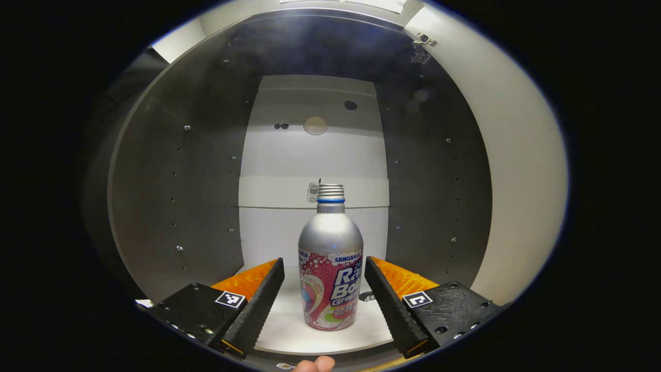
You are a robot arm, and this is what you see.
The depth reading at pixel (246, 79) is ten inches.
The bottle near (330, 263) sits five inches from the camera.
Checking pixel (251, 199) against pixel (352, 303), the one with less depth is pixel (352, 303).
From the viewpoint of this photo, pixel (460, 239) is six inches away.
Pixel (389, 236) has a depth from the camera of fourteen inches.
